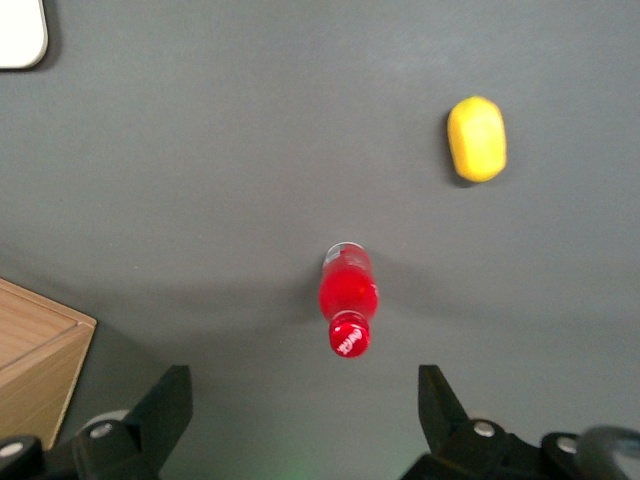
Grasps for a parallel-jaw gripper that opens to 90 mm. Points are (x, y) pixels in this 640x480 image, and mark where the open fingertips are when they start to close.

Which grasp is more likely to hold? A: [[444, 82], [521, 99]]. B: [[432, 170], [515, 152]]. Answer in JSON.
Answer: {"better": "B", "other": "slips"}

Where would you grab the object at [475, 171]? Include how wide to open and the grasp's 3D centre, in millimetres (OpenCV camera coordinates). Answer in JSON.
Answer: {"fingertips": [[461, 184], [481, 96]], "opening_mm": 90, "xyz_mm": [151, -103, 396]}

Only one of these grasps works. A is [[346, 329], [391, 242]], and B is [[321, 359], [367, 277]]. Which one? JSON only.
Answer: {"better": "B", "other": "finger_hits_object"}

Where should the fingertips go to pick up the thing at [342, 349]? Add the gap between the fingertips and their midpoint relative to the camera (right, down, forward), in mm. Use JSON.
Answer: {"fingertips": [[314, 326], [381, 319]], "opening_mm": 50, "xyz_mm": [17, 60, 282]}

